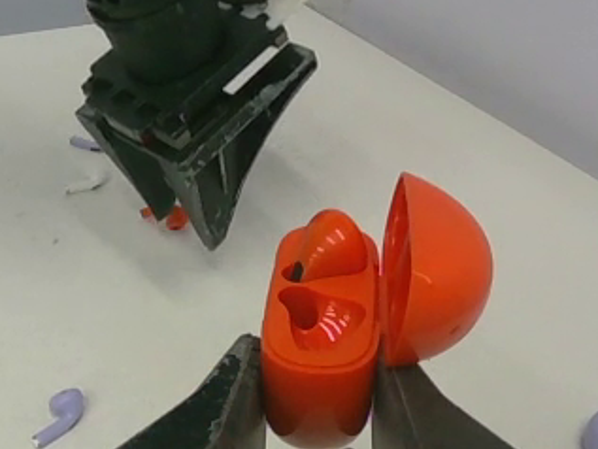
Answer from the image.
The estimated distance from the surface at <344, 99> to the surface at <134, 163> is 0.295 m.
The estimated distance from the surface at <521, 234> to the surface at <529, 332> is 0.108 m.
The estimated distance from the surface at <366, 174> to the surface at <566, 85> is 0.220 m.
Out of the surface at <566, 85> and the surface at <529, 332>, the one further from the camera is the surface at <566, 85>.
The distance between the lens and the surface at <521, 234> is 0.540 m.
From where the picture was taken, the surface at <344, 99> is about 0.677 m away.
